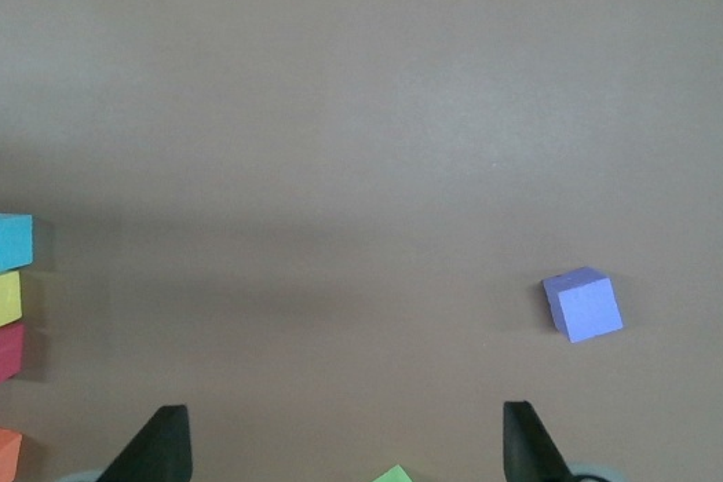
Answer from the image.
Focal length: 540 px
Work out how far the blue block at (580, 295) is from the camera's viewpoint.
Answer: 22.4 inches
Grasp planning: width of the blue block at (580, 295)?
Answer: 2.6 inches
